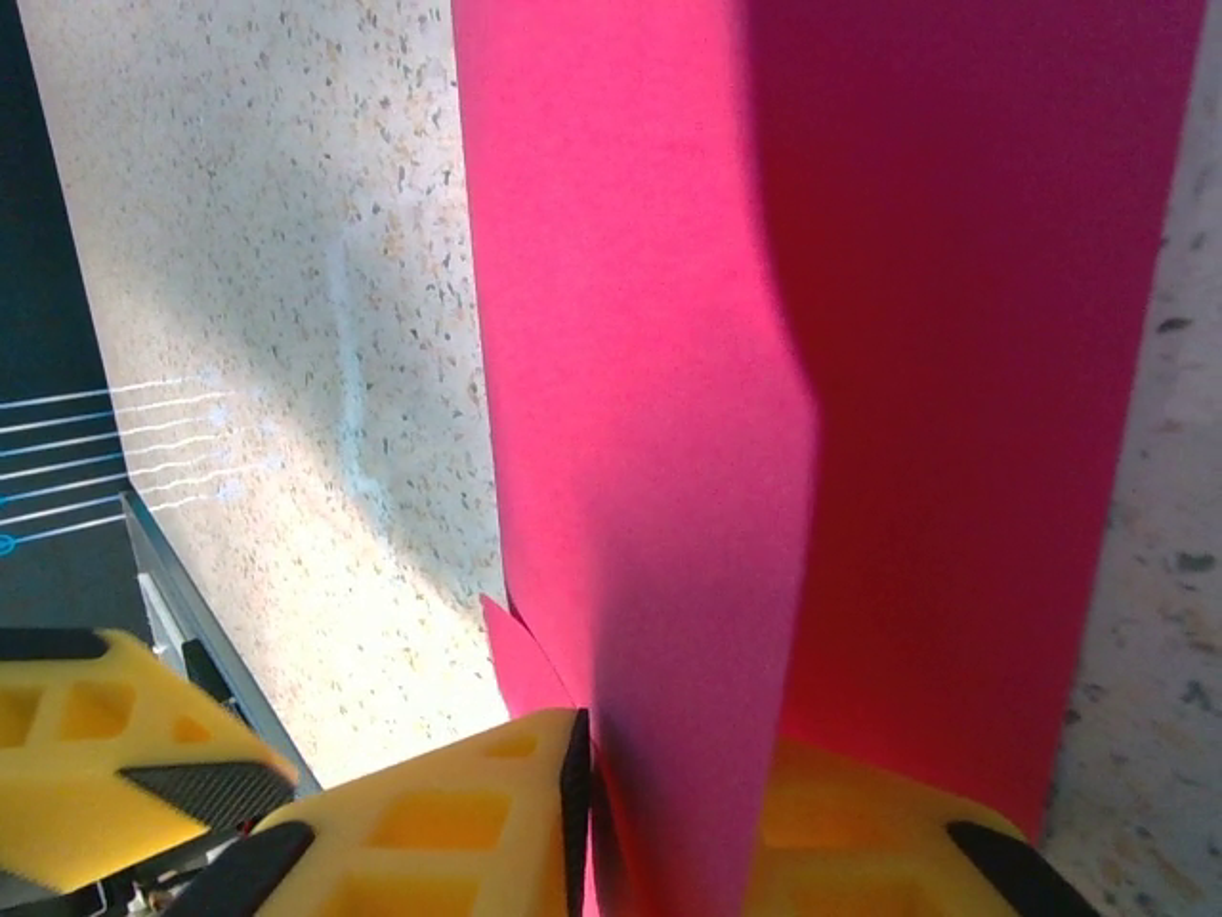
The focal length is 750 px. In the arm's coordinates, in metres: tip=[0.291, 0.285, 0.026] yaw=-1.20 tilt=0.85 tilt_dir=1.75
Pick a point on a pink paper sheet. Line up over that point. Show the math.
Pink paper sheet: at (749, 209)
Spot straight below the gripper: (625, 743)
Gap right in the image ~ 0.008 m
Gap up in the image ~ 0.064 m
Image right, in the arm's axes = (cos(yaw), sin(yaw)) = (cos(-1.20), sin(-1.20)) = (0.362, -0.932)
Image up, in the arm's axes = (-sin(yaw), cos(yaw)) = (0.932, 0.362)
Move = gap right * image right + gap up * image up = 0.008 * (0.362, -0.932) + 0.064 * (0.932, 0.362) = (0.063, 0.016) m
Target = tip + move = (0.291, 0.285) + (0.063, 0.016) = (0.354, 0.301) m
Distance to move = sqrt(0.063**2 + 0.016**2) = 0.065 m
Lined up to begin with (within 0.02 m)? 0.065 >= 0.02, so no
